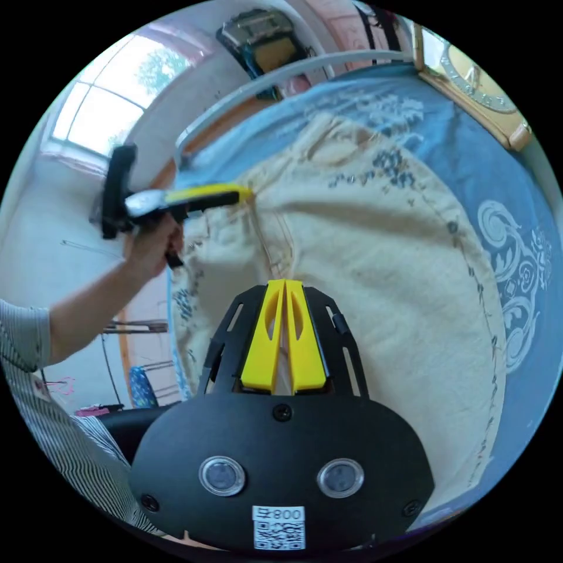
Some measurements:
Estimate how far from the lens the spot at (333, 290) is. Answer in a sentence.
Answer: It's roughly 16.5 cm from the lens.
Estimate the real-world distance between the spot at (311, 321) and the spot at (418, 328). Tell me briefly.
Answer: About 12.8 cm.
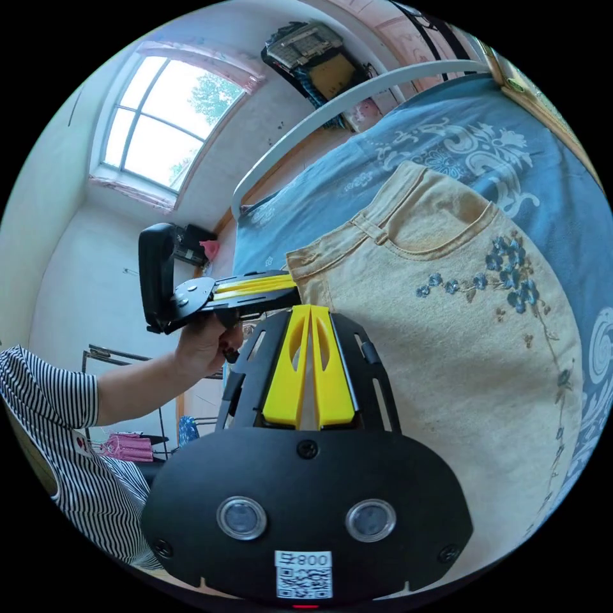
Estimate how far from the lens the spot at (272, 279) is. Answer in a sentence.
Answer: It's roughly 18.9 cm from the lens.
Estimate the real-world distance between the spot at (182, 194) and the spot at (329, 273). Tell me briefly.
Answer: About 326.2 cm.
